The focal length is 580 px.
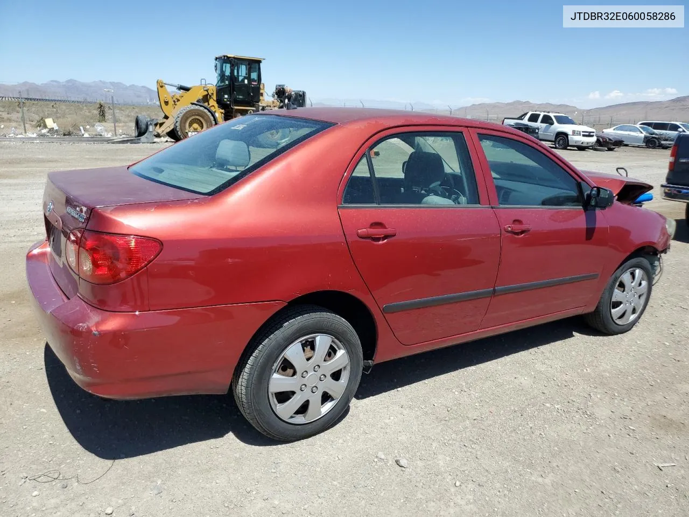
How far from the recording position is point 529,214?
383 cm

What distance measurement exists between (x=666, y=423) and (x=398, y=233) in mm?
2073

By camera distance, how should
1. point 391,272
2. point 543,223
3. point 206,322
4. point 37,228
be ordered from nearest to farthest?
point 206,322
point 391,272
point 543,223
point 37,228

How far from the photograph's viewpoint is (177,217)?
102 inches

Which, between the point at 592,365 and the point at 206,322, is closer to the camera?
the point at 206,322

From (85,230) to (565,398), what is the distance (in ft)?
10.00

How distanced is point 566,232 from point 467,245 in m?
0.97

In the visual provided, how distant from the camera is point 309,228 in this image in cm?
288

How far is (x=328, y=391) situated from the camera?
312 centimetres

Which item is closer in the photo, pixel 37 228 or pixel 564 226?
pixel 564 226

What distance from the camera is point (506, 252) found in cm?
367

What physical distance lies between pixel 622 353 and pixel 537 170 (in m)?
1.63

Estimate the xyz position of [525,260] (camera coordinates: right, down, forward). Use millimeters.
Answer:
(1193, 12, 3795)

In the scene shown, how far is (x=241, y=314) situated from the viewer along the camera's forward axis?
2.73 meters

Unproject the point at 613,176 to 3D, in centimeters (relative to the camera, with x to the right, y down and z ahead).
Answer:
(254, -77, 545)

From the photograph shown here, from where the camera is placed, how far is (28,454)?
285 centimetres

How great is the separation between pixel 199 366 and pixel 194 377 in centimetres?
7

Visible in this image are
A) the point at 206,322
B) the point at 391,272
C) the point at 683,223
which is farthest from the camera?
the point at 683,223

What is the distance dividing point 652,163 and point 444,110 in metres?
35.6

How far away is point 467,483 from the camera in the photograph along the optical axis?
287cm

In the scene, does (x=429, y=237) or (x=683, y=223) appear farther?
(x=683, y=223)

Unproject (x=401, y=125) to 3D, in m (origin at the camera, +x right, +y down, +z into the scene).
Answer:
(0.34, -0.78, 3.40)

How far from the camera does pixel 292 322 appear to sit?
114 inches
